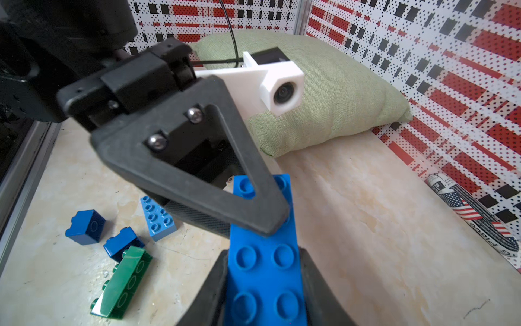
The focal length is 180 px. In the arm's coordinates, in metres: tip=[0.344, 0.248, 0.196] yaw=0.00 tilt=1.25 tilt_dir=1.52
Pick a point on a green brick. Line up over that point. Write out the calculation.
Green brick: at (109, 306)
Spot straight below the gripper: (263, 264)
Offset right in the picture ≈ -0.137 m
Offset up in the picture ≈ 0.000 m
Picture right, in the arm's axes = (cos(yaw), sin(yaw)) = (cos(0.00), sin(0.00)) = (1.000, 0.000)
Picture up, in the arm's axes = (-sin(yaw), cos(yaw)) = (0.000, 1.000)
Move = offset right × picture right + offset up × picture up = -0.137 × (1.000, 0.000) + 0.000 × (0.000, 1.000) = (-0.137, 0.000) m
Target = tip + move = (0.344, 0.248) + (-0.137, 0.000) = (0.207, 0.248) m
Length of the move = √((-0.137)² + 0.000²) = 0.137 m
Lined up before moving (within 0.02 m)? 0.137 ≥ 0.02, so no
